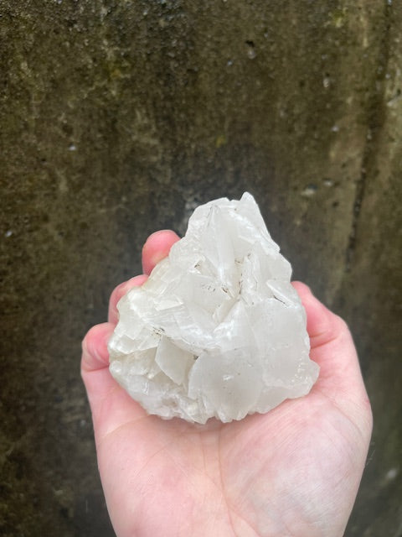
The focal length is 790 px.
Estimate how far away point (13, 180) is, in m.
0.300
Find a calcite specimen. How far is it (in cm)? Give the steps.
Position in the image: (214, 324)
Edge pixels: (181, 416), (256, 205)
Size in the image = √((256 - 181)² + (416 - 205)²) = 224 px
True size ≈ 7.2 cm
Distance from the camera = focal length × true size / size in the image = 790 × 7.2 / 224 = 25.4 cm
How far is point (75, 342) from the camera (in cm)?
33.2
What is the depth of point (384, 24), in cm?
31.6
